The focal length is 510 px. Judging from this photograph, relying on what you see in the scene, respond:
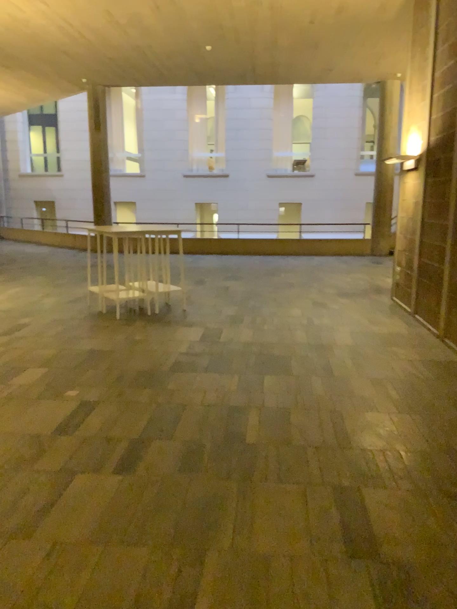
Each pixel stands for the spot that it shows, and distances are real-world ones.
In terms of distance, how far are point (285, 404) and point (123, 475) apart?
147 cm

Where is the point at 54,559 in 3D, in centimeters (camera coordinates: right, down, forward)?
(-76, 116, 225)

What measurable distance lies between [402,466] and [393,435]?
408 mm

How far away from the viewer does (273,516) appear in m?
2.56

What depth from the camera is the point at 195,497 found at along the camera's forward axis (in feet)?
8.92

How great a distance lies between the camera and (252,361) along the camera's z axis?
16.3ft

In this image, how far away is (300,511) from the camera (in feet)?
8.55

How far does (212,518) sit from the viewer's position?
2.54m

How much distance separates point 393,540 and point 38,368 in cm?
343

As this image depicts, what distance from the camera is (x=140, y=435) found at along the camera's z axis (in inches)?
135

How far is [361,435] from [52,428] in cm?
212

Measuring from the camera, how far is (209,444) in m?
3.29

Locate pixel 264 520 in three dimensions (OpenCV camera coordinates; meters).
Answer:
(0.18, 1.11, 2.53)

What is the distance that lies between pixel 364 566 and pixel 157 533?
0.96m

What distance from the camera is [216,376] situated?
4.58 metres

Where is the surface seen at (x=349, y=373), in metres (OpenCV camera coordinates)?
(1.11, 0.69, 4.64)

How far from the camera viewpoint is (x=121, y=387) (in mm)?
4266
